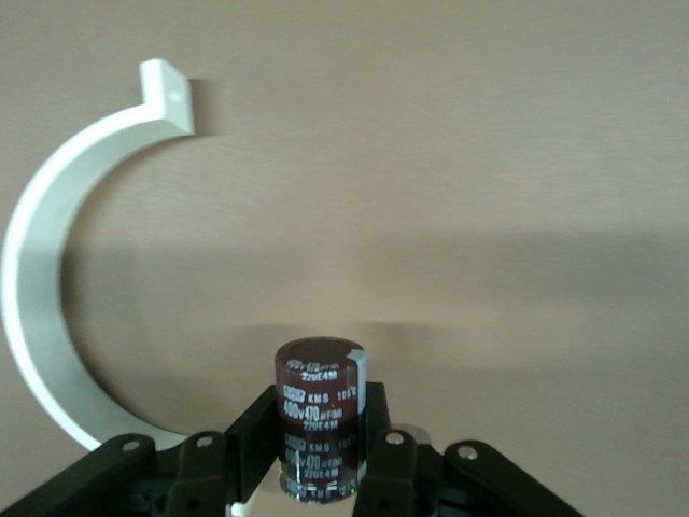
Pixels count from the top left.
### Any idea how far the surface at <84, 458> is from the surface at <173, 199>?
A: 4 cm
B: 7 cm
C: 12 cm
C: 12 cm

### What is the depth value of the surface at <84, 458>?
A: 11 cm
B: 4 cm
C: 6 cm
A: 11 cm

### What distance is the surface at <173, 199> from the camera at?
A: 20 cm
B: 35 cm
A: 20 cm

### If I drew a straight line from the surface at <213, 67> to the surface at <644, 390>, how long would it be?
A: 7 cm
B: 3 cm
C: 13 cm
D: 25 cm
D: 25 cm

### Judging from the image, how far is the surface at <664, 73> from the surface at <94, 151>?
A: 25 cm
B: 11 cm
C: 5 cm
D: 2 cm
A: 25 cm

